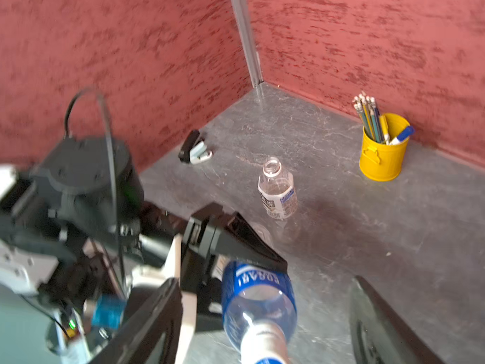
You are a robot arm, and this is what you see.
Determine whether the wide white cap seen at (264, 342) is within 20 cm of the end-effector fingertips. yes
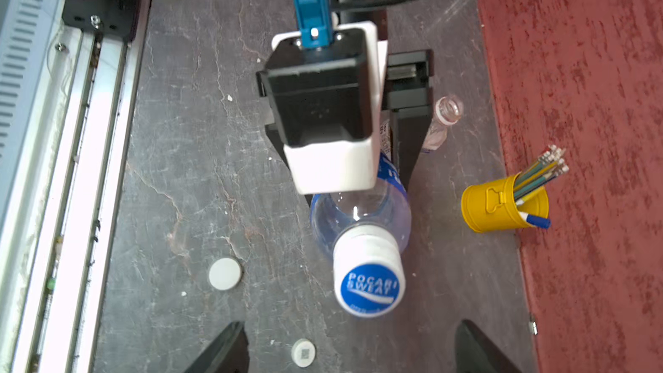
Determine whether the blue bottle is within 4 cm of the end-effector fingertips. no
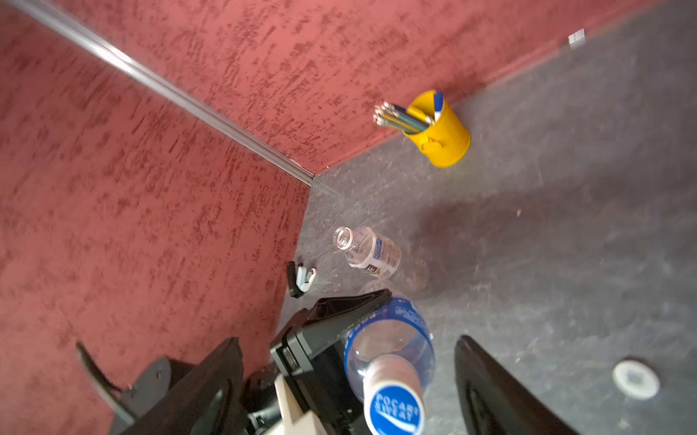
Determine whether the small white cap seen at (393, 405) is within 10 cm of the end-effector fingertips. yes
